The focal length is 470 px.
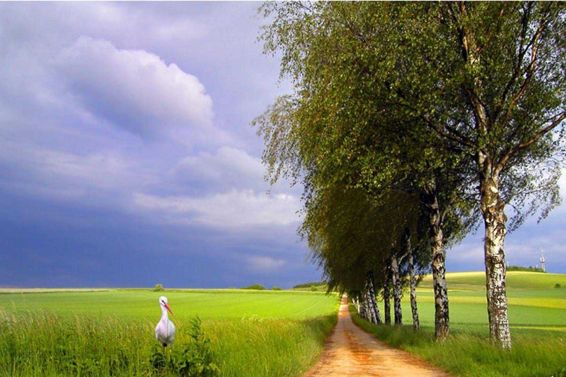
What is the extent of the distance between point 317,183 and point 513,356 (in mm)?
10230

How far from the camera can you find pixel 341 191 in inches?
806

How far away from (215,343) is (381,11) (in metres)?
11.0

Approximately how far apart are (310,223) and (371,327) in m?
18.0

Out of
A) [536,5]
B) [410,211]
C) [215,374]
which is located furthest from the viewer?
[410,211]

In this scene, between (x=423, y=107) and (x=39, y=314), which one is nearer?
(x=39, y=314)

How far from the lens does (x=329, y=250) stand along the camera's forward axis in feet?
98.1

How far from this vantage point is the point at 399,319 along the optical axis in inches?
1302

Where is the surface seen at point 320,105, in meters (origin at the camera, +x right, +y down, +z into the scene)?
(1.30, -2.86, 16.34)

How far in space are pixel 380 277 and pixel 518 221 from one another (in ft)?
61.6

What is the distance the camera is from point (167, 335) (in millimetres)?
9578

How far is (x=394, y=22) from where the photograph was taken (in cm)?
1469

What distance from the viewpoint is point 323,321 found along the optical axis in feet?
113

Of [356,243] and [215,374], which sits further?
[356,243]

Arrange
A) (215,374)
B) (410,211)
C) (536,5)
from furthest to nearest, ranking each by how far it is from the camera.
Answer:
(410,211) → (536,5) → (215,374)

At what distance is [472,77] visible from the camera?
14.5 metres

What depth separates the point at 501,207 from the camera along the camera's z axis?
14828 millimetres

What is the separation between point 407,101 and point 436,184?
666cm

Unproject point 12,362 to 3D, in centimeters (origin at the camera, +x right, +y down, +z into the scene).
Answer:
(-552, 355, 966)

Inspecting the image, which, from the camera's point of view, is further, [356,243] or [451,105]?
[356,243]

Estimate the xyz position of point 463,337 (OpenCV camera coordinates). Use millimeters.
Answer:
(6212, 5124, 16234)

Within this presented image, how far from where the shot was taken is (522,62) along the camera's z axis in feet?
51.1

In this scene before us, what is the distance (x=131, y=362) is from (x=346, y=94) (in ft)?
32.8
